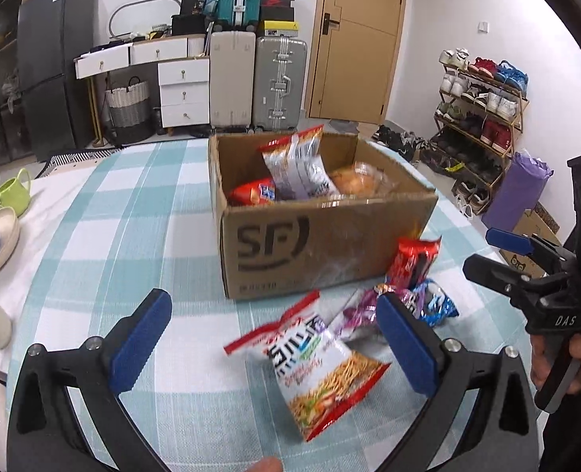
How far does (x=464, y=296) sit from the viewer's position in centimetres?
30.5

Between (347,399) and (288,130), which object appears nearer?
(347,399)

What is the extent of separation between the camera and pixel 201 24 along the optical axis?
4.357 feet

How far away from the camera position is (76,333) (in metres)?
0.190

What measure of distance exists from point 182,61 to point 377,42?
258.4 centimetres

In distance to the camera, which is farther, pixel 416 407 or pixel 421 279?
pixel 421 279

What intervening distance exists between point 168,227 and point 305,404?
1.046 feet

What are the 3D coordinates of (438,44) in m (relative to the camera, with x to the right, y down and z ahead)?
(1.909, -2.327, 1.941)

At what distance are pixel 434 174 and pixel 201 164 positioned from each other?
151.7cm

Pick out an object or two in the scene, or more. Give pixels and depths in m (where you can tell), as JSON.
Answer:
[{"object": "brown cardboard box", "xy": [320, 234], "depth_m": 0.219}, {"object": "white-and-red noodle snack bag", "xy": [320, 366], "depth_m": 0.168}, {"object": "shoe rack", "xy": [480, 130]}, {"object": "green cup", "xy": [13, 194]}]

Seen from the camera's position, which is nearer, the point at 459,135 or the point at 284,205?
the point at 284,205

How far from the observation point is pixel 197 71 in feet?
5.026

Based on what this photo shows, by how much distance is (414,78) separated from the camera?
257.3 centimetres

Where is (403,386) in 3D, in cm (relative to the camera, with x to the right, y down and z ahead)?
(12.2, 16.1, 20.7)

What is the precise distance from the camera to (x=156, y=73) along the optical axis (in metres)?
1.616

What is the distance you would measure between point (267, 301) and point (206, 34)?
2.096m

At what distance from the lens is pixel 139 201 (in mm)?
389

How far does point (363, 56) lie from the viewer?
2.553 meters
